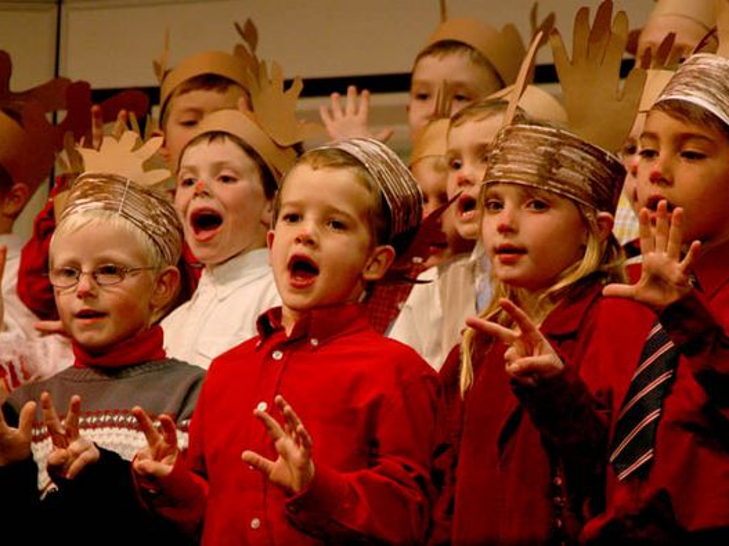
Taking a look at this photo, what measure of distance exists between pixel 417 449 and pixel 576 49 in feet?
3.00

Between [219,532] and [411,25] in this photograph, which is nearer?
[219,532]

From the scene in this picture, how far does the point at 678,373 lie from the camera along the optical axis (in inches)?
208

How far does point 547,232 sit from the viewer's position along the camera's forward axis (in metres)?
5.76

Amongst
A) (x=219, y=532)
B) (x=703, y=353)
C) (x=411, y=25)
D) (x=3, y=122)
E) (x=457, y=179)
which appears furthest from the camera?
(x=411, y=25)

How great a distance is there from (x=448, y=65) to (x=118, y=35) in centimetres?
343

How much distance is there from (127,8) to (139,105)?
9.06 feet

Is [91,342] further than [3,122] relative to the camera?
No

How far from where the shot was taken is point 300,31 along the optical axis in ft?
37.1

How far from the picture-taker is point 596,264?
5748 millimetres

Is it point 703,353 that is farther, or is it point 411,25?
point 411,25

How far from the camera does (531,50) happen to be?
20.3 feet

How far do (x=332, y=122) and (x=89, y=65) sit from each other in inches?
137

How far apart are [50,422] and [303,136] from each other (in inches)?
80.5

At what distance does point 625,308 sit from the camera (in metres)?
5.55

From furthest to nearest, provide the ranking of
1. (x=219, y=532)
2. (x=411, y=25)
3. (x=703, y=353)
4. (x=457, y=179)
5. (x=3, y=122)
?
(x=411, y=25)
(x=3, y=122)
(x=457, y=179)
(x=219, y=532)
(x=703, y=353)

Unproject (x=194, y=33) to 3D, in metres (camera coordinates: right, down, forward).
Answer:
(-0.59, -0.82, 11.53)

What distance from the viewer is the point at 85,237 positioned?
6.74 m

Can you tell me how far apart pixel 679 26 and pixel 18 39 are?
4837mm

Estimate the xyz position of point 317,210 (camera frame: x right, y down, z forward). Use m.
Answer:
(-0.08, -0.11, 6.06)

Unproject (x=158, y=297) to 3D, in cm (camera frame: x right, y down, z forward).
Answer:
(-42, 5, 687)

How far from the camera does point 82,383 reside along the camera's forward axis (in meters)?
6.69

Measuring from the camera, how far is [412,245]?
6352 millimetres
